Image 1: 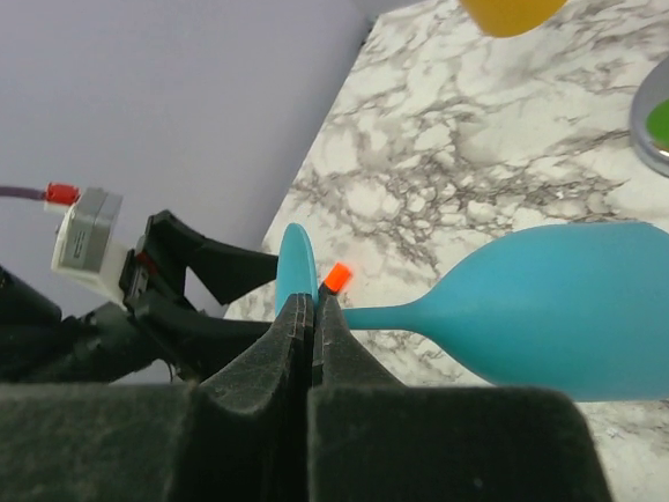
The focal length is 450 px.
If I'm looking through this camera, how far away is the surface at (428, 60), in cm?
Approx. 67.0 cm.
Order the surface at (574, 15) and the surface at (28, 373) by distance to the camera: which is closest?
The surface at (28, 373).
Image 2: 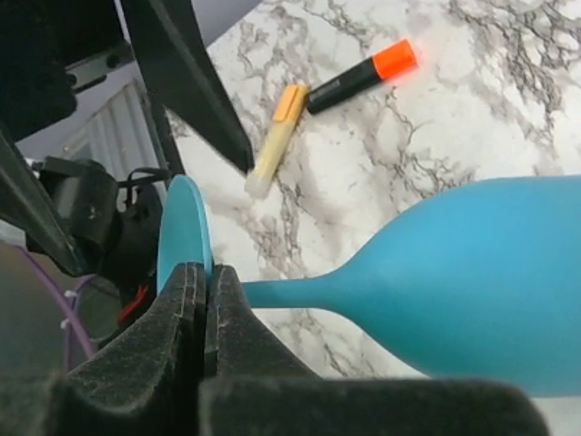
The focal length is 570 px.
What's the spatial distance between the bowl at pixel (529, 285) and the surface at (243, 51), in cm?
Approx. 52.8 cm.
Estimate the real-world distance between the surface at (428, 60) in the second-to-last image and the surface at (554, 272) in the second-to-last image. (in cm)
Approx. 57.9 cm.
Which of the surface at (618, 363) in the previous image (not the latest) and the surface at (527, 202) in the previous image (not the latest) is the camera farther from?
The surface at (527, 202) in the previous image (not the latest).
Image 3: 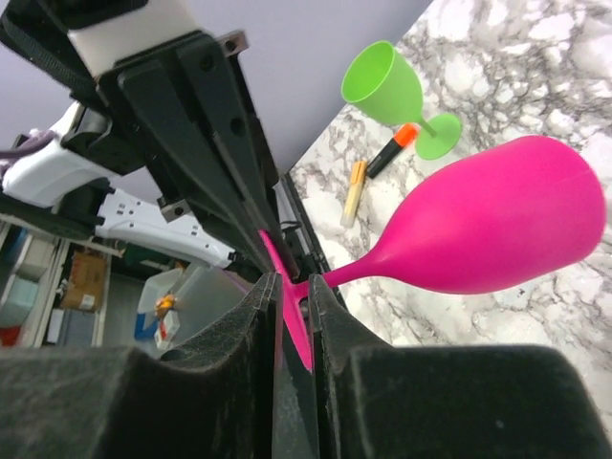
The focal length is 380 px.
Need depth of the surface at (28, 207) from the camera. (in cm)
Approx. 44.5 cm.
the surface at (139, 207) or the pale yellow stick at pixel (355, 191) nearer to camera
The surface at (139, 207).
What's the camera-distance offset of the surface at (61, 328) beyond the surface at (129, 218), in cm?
Approx. 158.1 cm.
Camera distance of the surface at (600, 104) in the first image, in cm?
Approx. 44.9 cm.
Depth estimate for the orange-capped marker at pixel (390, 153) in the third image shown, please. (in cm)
Approx. 60.2 cm.
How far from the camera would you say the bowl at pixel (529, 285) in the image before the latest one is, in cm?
Approx. 17.8 cm.
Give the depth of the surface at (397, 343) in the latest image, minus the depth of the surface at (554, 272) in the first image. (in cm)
31.6 cm.
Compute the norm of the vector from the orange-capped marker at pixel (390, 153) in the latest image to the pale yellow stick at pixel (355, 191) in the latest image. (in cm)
Approx. 8.5 cm.
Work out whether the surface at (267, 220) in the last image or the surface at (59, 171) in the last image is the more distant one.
The surface at (59, 171) in the last image.
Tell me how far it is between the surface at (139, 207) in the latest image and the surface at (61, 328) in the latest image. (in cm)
Approx. 203.6 cm.
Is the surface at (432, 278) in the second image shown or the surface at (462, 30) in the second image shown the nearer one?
The surface at (432, 278) in the second image shown.
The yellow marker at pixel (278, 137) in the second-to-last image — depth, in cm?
Approx. 53.4 cm.
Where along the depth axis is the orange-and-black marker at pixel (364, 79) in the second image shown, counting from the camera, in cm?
Approx. 50.8 cm.
